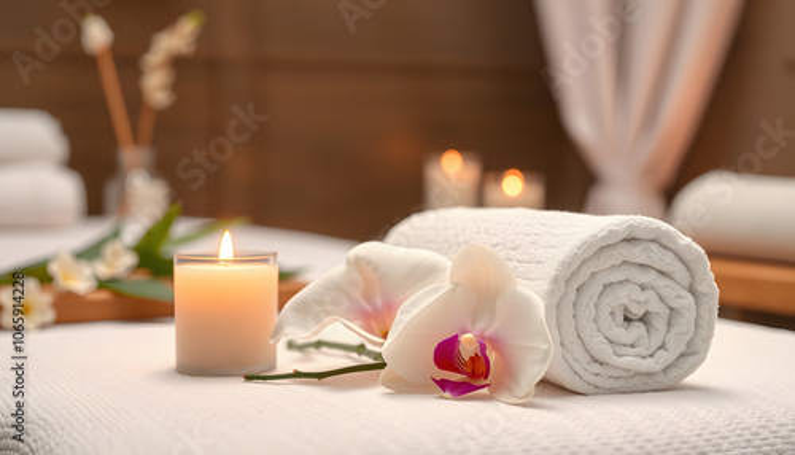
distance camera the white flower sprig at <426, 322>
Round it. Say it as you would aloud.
Ninety centimetres.
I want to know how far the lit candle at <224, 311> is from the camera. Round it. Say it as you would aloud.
Ninety-six centimetres.
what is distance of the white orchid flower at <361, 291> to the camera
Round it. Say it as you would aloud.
Ninety-eight centimetres.
